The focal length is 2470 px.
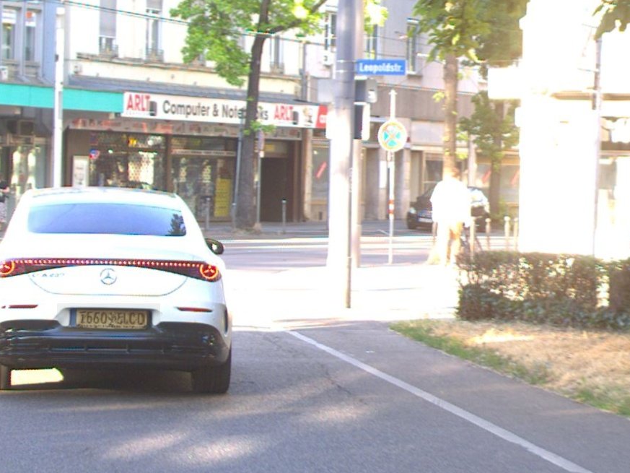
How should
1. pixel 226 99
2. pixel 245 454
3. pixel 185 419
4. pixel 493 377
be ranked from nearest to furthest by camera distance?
pixel 245 454 → pixel 185 419 → pixel 493 377 → pixel 226 99

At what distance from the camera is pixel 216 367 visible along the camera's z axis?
56.2ft

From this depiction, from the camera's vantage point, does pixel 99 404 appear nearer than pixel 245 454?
No

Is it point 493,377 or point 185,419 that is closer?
point 185,419

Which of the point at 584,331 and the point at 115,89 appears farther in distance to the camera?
the point at 115,89

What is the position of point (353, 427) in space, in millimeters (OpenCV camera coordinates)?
(240, 1182, 15463)

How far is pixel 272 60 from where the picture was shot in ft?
242

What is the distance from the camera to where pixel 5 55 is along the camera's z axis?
70323 millimetres

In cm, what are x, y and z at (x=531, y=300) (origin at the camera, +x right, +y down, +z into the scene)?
(233, 68, 2653)

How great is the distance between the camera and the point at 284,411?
16388mm

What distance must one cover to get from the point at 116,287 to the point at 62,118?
56213mm

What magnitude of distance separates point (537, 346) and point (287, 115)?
57901 mm

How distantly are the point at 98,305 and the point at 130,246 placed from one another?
18.7 inches

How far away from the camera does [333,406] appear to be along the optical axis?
1690 centimetres

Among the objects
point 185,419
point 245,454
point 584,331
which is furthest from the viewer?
point 584,331

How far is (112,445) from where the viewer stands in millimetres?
14256

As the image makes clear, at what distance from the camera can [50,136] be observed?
7124cm

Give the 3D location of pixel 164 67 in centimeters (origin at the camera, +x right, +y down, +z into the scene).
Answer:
(-461, -514, 7617)

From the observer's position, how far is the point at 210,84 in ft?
257

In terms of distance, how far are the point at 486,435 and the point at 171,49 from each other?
6233cm

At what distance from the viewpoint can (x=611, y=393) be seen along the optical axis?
58.2 feet

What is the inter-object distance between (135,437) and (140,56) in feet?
199

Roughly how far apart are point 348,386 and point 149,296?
2.48 metres
